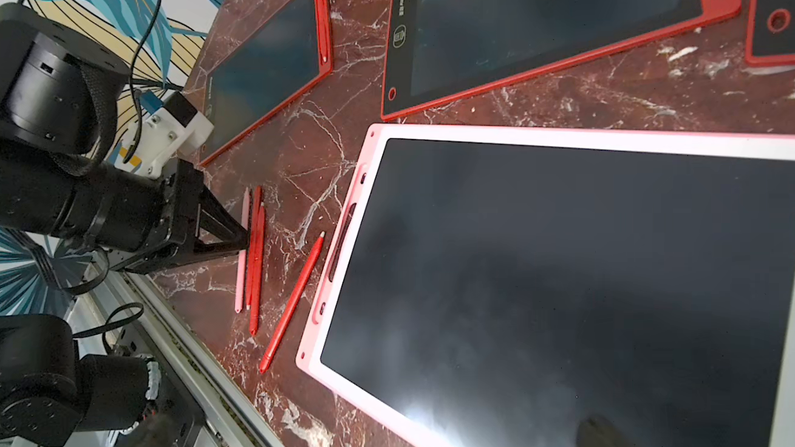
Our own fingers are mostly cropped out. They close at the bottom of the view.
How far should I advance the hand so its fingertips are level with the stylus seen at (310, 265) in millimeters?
Roughly 216 mm
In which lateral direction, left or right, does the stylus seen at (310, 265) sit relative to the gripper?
Left
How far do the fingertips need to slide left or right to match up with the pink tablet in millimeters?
Right: 136 mm
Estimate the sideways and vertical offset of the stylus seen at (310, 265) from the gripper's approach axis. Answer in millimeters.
Left: 52 mm, down: 105 mm
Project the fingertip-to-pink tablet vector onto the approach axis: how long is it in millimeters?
Roughly 91 mm
